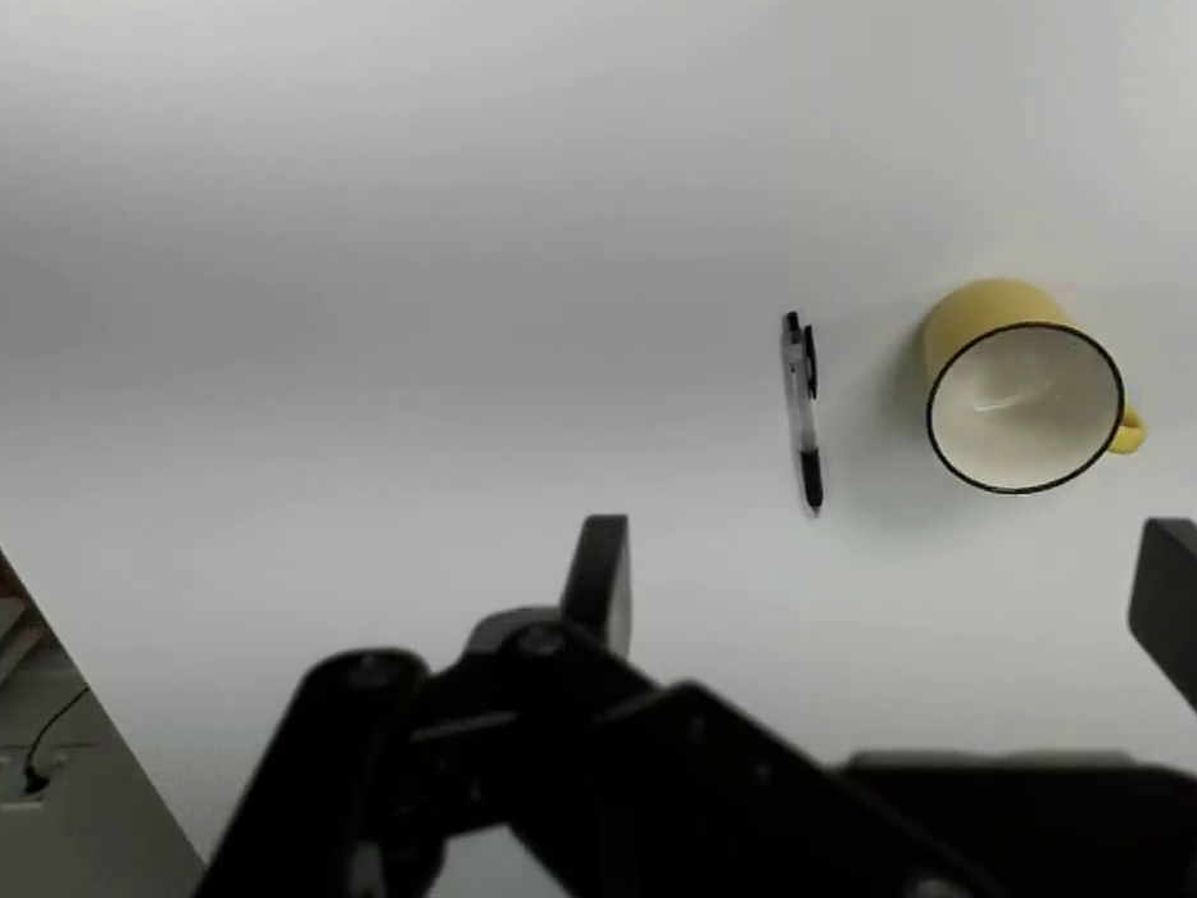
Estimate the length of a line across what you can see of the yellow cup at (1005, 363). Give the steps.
True span ≈ 11.7 cm
Edge pixels: (970, 285), (1060, 483)
Apparent span = √((1060 − 970)² + (483 − 285)²) = 217 px
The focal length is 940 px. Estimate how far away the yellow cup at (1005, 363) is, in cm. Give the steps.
Distance from the camera = focal length × true span ÷ apparent span = 940 × 11.7 ÷ 217 = 50.7 cm
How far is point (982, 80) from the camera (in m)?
0.480
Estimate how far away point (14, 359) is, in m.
0.604
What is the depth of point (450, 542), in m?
0.656
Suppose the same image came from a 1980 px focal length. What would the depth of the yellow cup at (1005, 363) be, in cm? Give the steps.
Distance from the camera = focal length × true span ÷ apparent span = 1980 × 11.7 ÷ 217 = 106.8 cm
